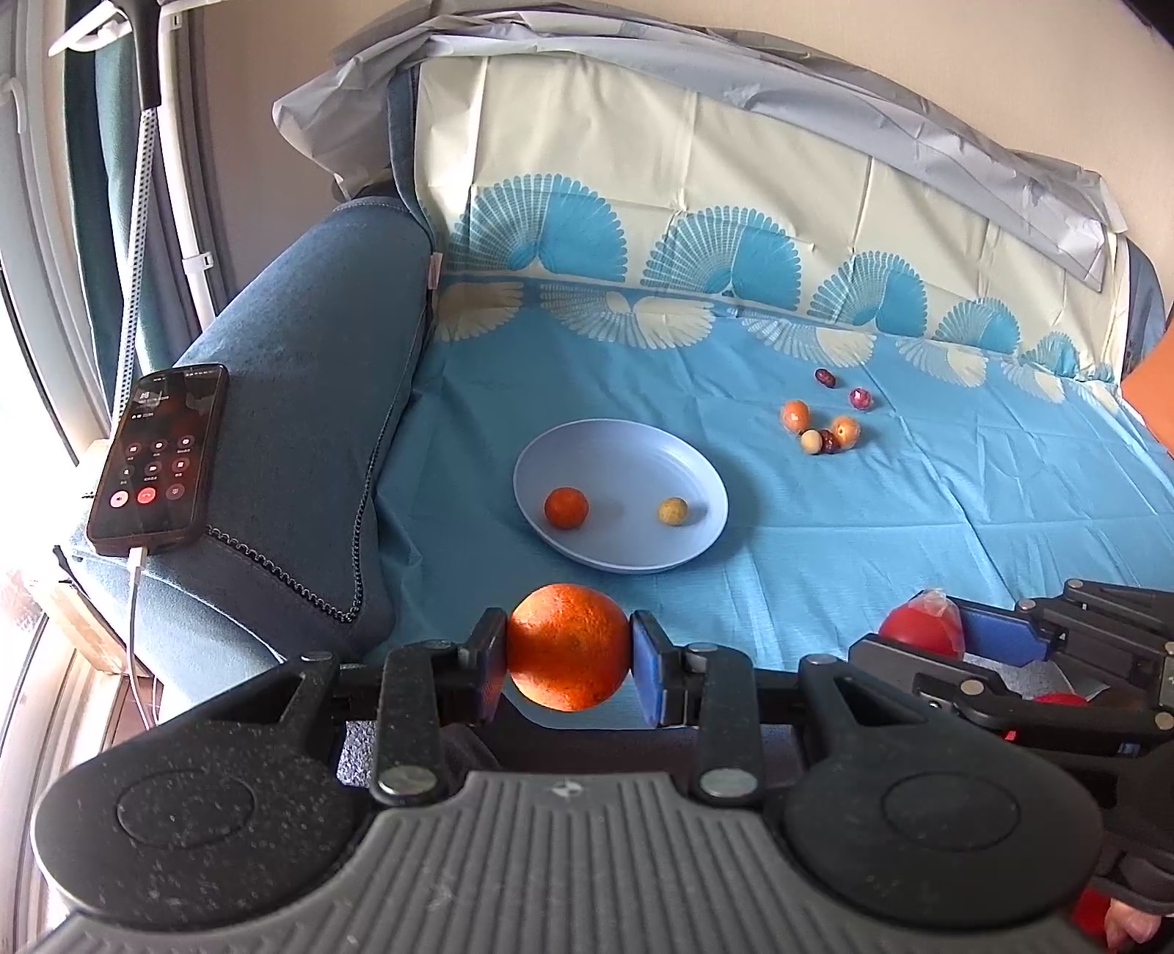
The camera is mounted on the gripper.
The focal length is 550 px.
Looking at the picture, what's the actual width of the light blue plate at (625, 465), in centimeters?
20 cm
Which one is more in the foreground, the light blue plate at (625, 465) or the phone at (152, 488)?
The phone
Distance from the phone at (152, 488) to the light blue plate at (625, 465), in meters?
0.42 m
